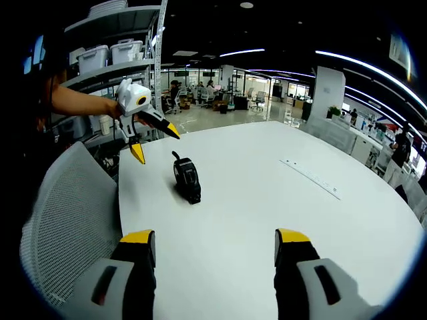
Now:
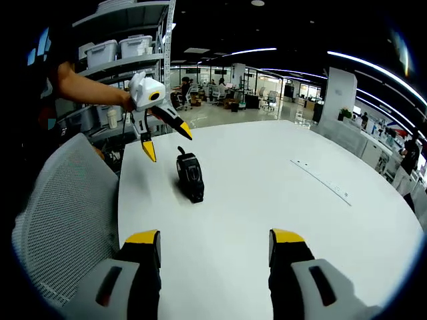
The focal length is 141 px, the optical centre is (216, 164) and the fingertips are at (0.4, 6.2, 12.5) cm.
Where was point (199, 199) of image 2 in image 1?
[197, 200]
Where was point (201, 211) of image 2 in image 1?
[199, 212]
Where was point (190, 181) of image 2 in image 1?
[188, 184]
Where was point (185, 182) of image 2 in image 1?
[183, 185]
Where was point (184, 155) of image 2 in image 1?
[180, 159]
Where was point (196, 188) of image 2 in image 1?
[193, 190]
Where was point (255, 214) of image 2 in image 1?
[251, 213]
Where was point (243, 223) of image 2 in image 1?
[240, 221]
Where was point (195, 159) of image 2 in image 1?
[191, 163]
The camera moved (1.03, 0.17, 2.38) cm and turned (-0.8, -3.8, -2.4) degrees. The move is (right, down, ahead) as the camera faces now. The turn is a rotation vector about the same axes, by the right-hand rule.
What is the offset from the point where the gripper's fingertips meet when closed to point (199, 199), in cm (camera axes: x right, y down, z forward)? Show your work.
Match in image 1: (197, 200)
Lens distortion: small
Corrected for the turn = (197, 200) rotated by (0.8, 3.8, 2.4) degrees = (205, 197)
Shift in x = 205 - 199 = 6 px, too small to triangulate
Depth by eye ≈ 31.1 cm
Right of the camera ≈ -3.7 cm
Down from the camera ≈ 7.9 cm
From the fingertips = (right, down, depth) - fingertips = (-3.7, 7.9, 31.1) - (0.4, 6.2, 12.5) = (-4.1, 1.7, 18.6) cm
Would the fingertips close on that exact spot? no
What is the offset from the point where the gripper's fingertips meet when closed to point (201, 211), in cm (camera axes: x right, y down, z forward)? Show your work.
Match in image 1: (199, 212)
Lens distortion: small
Corrected for the turn = (199, 212) rotated by (0.8, 3.8, 2.4) degrees = (207, 209)
Shift in x = 207 - 201 = 6 px, too small to triangulate
Depth by eye ≈ 29.2 cm
Right of the camera ≈ -3.2 cm
Down from the camera ≈ 10.1 cm
From the fingertips = (right, down, depth) - fingertips = (-3.2, 10.1, 29.2) - (0.4, 6.2, 12.5) = (-3.6, 3.9, 16.7) cm
Would the fingertips close on that exact spot? no
